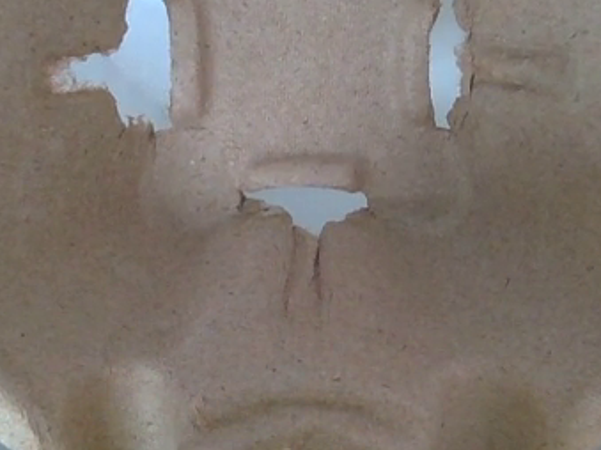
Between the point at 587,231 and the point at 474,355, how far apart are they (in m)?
0.022

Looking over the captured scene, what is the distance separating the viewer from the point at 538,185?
0.093 meters

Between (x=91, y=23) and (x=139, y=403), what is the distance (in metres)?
0.052

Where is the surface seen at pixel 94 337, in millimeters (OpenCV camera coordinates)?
(-28, 15, 94)

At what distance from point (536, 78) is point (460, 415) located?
1.80 inches

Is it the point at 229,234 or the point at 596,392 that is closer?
the point at 596,392

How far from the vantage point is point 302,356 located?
9.1 centimetres

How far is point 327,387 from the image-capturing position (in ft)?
0.290

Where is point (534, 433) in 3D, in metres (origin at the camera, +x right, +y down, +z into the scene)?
(0.031, 0.027, 0.089)

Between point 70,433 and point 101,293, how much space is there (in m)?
0.019

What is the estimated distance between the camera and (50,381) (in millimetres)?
89

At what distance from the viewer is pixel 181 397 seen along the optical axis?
8.9 cm

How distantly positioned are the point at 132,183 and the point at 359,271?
0.119 feet

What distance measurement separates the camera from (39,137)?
9.0 cm

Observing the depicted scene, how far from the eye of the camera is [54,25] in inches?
3.56

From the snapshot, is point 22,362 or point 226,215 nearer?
point 22,362

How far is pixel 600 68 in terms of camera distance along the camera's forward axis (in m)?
0.081

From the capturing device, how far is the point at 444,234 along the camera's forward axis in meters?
0.104

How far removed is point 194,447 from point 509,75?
0.210 ft

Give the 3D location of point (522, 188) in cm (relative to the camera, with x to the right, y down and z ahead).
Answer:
(3.1, -0.5, 9.5)
